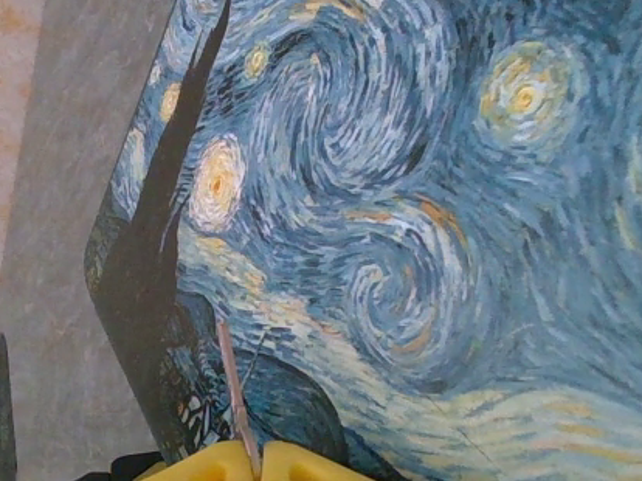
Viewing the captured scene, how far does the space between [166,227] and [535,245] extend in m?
0.100

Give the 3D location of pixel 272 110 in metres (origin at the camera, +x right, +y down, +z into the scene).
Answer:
(-0.010, -0.027, 0.127)

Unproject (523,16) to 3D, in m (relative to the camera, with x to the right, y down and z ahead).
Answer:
(0.028, -0.031, 0.088)

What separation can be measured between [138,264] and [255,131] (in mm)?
58

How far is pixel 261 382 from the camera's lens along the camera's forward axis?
117 mm

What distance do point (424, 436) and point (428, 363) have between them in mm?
10

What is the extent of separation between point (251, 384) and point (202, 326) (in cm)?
2.3

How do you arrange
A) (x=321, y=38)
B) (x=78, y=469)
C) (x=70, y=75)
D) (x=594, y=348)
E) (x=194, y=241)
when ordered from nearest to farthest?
(x=594, y=348), (x=321, y=38), (x=194, y=241), (x=78, y=469), (x=70, y=75)

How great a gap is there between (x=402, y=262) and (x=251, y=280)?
0.038m

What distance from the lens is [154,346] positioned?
0.151 meters

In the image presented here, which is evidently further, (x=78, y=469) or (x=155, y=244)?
(x=78, y=469)

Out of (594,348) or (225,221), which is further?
(225,221)

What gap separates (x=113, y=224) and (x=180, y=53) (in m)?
0.055

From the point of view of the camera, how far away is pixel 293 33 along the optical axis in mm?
127

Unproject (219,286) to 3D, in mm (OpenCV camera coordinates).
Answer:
(-22, 10, 132)

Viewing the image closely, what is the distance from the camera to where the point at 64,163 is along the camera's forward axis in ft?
1.524

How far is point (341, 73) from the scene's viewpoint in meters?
0.113

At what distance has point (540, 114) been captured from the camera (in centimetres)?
8.3

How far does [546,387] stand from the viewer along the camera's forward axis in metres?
0.077

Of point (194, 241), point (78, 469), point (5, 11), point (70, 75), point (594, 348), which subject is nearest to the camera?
point (594, 348)

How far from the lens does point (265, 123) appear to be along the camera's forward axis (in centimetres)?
12.8

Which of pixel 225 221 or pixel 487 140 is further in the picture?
pixel 225 221

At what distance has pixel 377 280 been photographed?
0.100 meters
